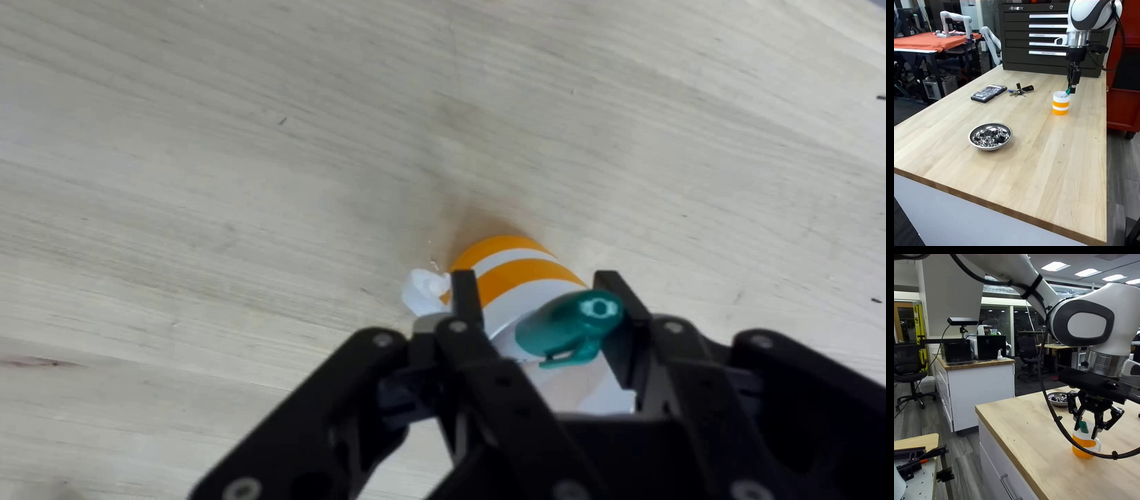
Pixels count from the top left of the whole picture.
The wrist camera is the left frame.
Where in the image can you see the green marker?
(563, 330)

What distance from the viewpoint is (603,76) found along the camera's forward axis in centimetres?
23.7

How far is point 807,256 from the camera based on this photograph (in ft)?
0.96

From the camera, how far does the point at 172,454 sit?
0.27 meters

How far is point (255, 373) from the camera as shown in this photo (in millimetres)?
264

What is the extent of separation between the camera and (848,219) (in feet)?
0.94

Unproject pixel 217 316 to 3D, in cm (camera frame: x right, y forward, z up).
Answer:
(-11.2, 25.0, -3.1)

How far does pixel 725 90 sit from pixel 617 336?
0.17 m

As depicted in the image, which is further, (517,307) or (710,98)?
(710,98)

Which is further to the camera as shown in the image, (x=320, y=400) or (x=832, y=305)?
(x=832, y=305)

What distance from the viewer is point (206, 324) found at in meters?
0.25

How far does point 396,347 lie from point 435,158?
14.0 centimetres

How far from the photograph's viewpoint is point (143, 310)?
0.796 ft

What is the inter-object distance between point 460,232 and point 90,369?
19.3cm

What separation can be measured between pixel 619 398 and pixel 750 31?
0.18 meters

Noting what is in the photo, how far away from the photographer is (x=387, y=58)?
220 mm

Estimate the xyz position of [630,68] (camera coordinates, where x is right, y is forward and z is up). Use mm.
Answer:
(86, 238, 86)

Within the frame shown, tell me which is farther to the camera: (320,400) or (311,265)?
(311,265)
